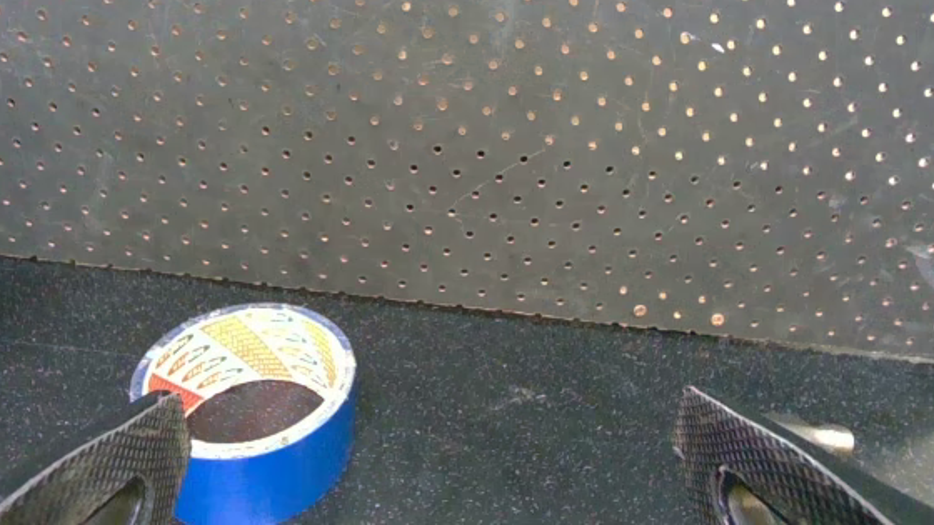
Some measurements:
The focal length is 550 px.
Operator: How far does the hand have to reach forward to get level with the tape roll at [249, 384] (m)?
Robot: For the fingertips to be even with the tape roll at [249, 384], the arm must advance 0.141 metres.
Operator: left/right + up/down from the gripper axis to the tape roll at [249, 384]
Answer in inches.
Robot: The alignment correction needed for the tape roll at [249, 384] in the end effector's frame is 4.0 inches to the left and 5.3 inches down.
